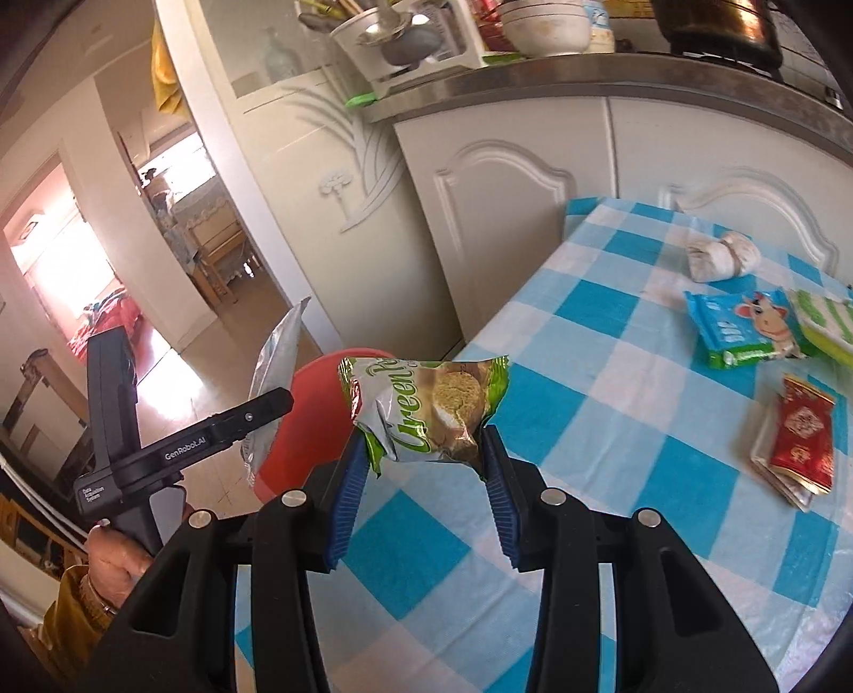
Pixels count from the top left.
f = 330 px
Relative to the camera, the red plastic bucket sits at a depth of 45.6 cm.
